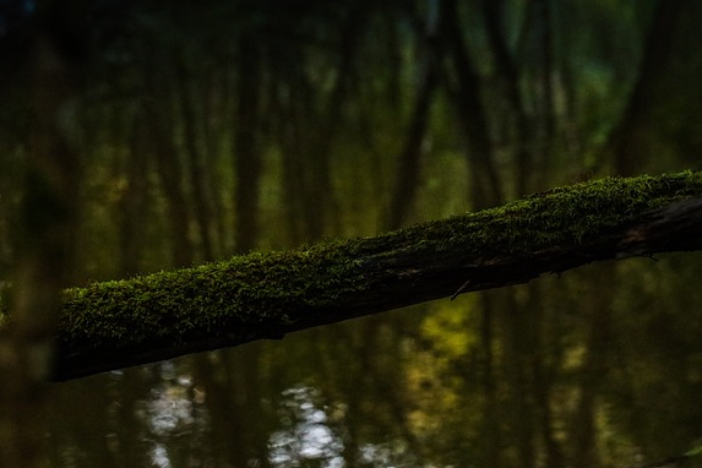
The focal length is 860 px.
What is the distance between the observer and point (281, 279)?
3.32m

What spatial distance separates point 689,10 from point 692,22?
118cm

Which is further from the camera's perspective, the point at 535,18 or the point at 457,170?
the point at 535,18

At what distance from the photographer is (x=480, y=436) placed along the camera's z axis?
17.3 feet

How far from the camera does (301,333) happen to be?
261 inches

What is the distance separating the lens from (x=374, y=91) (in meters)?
14.0

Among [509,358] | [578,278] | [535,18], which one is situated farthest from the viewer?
[535,18]

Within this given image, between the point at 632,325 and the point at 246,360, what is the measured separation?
2913 millimetres

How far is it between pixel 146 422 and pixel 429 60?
36.8ft

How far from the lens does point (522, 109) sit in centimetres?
1273

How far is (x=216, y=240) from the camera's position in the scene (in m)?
8.54

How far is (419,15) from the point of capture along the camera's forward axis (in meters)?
19.4

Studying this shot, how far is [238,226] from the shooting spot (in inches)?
354

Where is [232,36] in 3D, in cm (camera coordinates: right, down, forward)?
(-252, -419, 1829)

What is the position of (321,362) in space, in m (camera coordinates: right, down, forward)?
(-0.21, 0.93, 6.29)

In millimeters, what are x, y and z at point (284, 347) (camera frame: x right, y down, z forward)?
(-497, 851, 6474)

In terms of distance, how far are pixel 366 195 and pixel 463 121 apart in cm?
323

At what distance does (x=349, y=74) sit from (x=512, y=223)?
12073 millimetres

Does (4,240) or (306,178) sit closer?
(4,240)

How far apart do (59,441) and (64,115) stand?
3.74 meters

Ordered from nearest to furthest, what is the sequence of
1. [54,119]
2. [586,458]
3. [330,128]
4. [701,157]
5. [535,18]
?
[54,119] → [586,458] → [701,157] → [330,128] → [535,18]

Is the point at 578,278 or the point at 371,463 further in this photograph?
the point at 578,278

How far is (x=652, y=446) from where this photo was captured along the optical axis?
16.9ft
